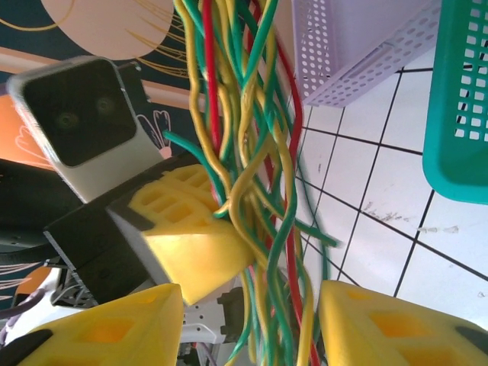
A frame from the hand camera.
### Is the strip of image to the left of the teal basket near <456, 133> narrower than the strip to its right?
No

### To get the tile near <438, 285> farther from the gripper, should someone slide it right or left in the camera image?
Right

